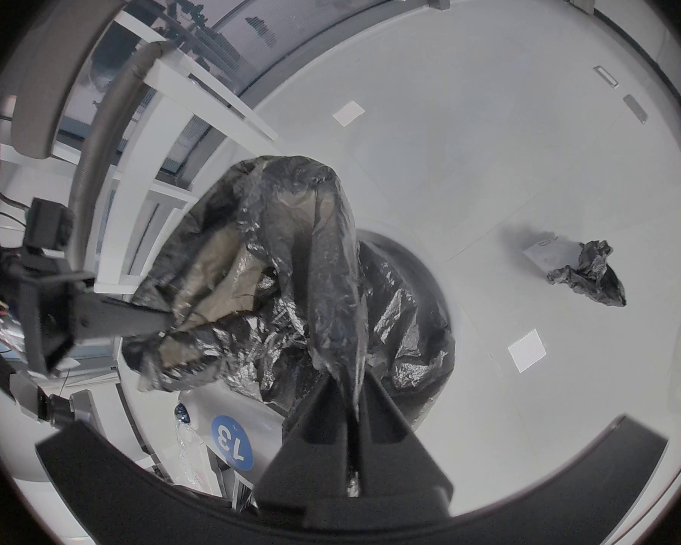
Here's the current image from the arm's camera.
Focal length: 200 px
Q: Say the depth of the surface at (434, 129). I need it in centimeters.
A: Close to 37.6 cm.
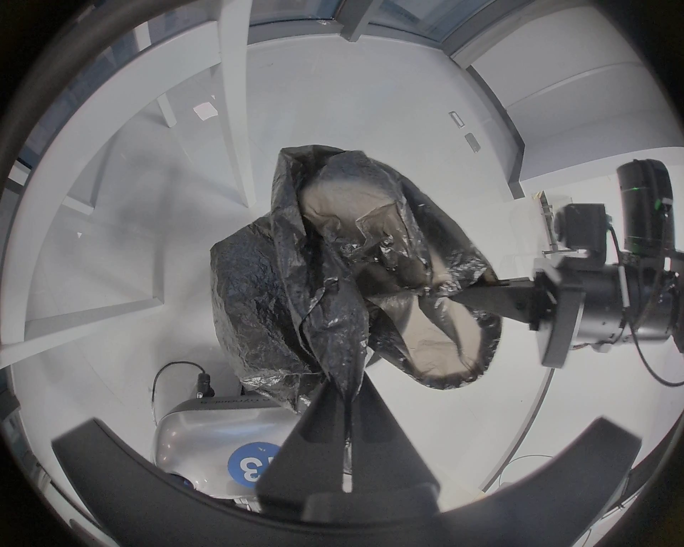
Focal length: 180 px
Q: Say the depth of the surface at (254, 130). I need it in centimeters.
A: Close to 40.3 cm.
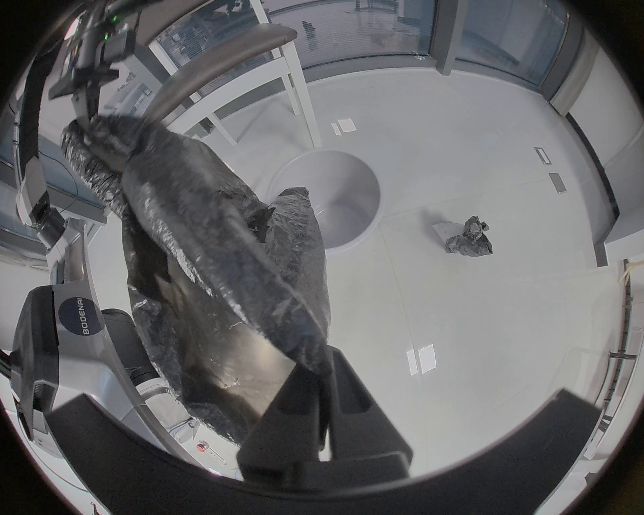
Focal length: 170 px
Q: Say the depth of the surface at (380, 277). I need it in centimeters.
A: Close to 49.5 cm.
